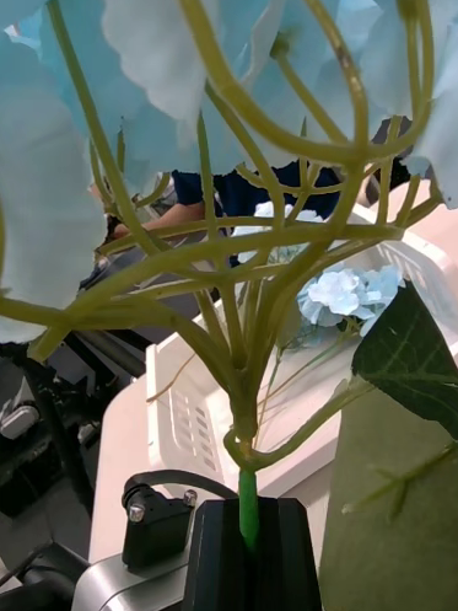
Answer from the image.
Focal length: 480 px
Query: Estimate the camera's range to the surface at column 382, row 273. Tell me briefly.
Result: 22.7 in from the camera.
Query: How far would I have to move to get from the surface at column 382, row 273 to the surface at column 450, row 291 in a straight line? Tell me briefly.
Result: ~4.2 in
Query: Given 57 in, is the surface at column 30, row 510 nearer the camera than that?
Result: No
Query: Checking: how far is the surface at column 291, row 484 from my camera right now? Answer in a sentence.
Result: That's 19.9 in.
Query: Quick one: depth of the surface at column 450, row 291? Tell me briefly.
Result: 19.0 in or so.
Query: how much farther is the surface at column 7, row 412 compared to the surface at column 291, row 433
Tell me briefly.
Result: by 72.6 in
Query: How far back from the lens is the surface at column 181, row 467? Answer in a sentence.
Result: Its depth is about 20.9 in.
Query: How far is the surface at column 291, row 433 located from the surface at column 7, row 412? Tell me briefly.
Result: 86.9 in or so.
